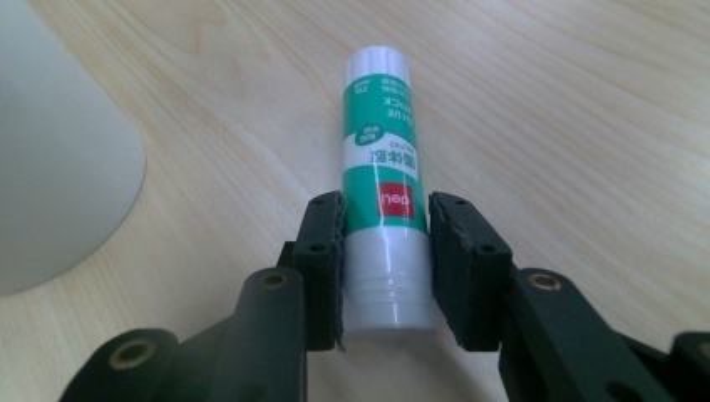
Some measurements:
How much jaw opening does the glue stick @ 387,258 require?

2cm

